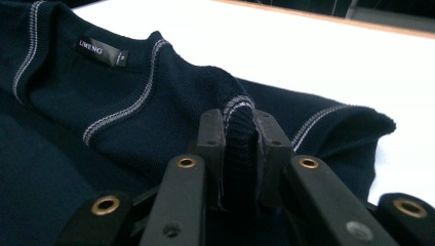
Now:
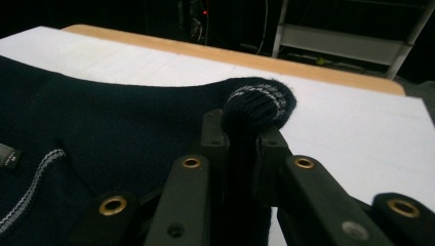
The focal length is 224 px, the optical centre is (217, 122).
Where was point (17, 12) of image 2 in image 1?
out of view
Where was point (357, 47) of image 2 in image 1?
out of view
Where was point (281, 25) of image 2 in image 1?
[353, 7]
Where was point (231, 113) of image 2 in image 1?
moved
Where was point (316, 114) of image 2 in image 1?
[409, 58]
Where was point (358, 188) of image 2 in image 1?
out of view
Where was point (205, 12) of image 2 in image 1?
out of view
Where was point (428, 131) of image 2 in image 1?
out of view
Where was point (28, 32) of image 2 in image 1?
out of view
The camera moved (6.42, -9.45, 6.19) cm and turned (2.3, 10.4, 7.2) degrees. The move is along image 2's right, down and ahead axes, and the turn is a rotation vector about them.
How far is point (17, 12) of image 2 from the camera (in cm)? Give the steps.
In image 1: out of view, so can't triangulate
Estimated depth ~ 111.6 cm
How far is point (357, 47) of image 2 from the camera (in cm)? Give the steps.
In image 1: out of view, so can't triangulate
Estimated depth ~ 137.2 cm
